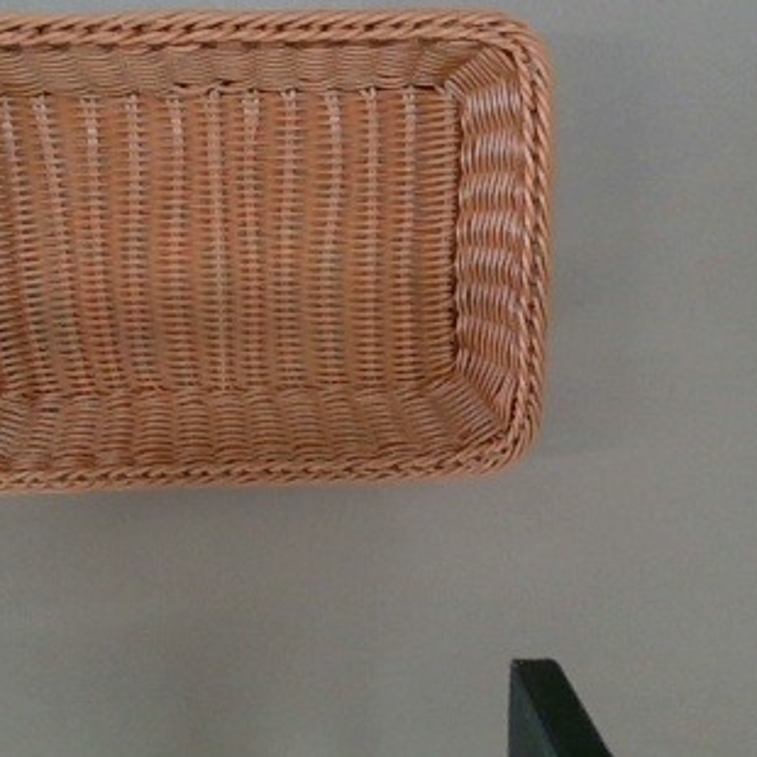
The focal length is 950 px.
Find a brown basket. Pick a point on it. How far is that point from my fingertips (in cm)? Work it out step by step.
Where the fingertips would meet: pixel (233, 680), depth: about 16.4 cm
Brown basket: pixel (211, 28), depth: about 45.1 cm
Forward = object depth - fingertip depth = 45.1 - 16.4 = 28.7 cm
Right of the fingertips: about -2.9 cm
Down from the fingertips: about -20.3 cm
Total distance = sqrt(forward^2 + right^2 + down^2) = sqrt(28.7^2 + (-2.9)^2 + (-20.3)^2) = 35.3 cm
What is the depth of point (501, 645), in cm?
60.7
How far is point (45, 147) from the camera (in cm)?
51.5
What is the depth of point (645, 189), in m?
0.54
